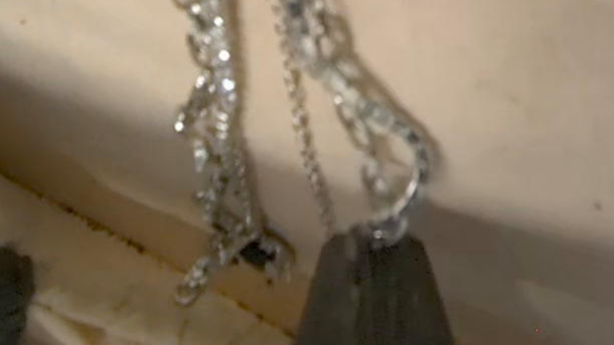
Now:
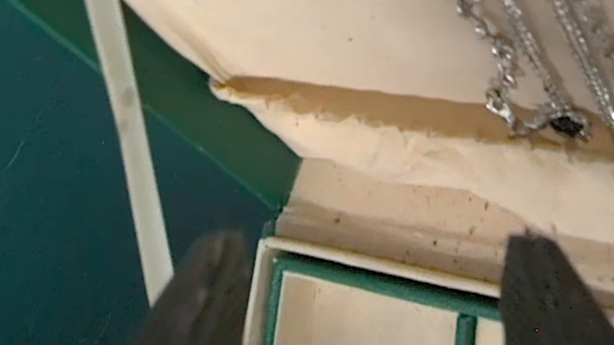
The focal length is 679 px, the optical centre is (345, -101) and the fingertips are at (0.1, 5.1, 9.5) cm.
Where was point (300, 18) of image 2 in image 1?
out of view
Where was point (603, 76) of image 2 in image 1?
[330, 199]
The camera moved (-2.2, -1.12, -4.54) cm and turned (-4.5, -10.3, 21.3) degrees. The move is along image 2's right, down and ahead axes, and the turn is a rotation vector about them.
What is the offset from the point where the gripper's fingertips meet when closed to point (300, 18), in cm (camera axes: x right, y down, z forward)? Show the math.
Same point in image 1: out of view, so can't triangulate
Depth: about 16.8 cm
Right of the camera = (x - centre x) * depth / focal length = (300 - 345) * 16.8 / 679 = -1.1 cm
Down from the camera = (y - centre y) * depth / focal length = (18 - (-101)) * 16.8 / 679 = 2.9 cm
From the fingertips = (right, down, depth) - fingertips = (-1.1, 2.9, 16.8) - (0.1, 5.1, 9.5) = (-1.2, -2.2, 7.3) cm
Is that point where the fingertips would close? no
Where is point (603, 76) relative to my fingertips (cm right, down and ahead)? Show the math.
Same point in image 1: (330, 199)
Lens distortion: small, but non-square pixels can throw off triangulation
Depth: about 15.5 cm
Right of the camera: about 5.9 cm
Down from the camera: about 3.8 cm
From the fingertips = (right, down, depth) - fingertips = (5.9, 3.8, 15.5) - (0.1, 5.1, 9.5) = (5.8, -1.3, 6.0) cm
Is that point where the fingertips would close? no
